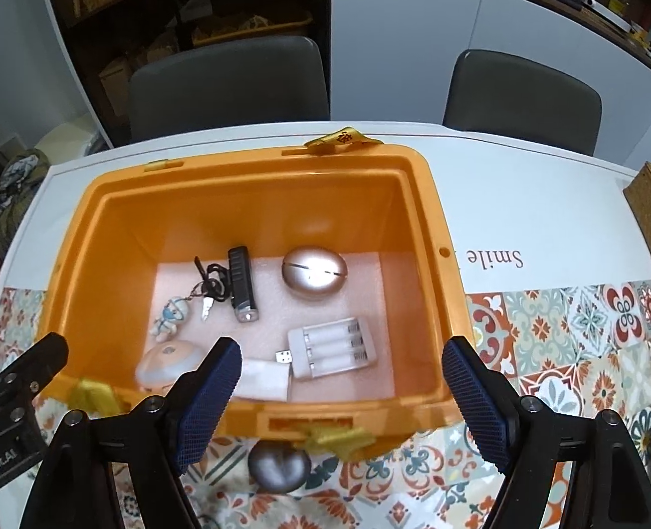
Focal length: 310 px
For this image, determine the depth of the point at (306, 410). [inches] 5.5 inches.
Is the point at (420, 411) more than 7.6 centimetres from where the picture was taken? Yes.
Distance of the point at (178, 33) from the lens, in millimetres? 643 millimetres.
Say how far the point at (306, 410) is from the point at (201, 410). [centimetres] 7.0 centimetres.
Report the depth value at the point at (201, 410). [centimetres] 8.1 centimetres.
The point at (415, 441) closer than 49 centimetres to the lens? Yes.
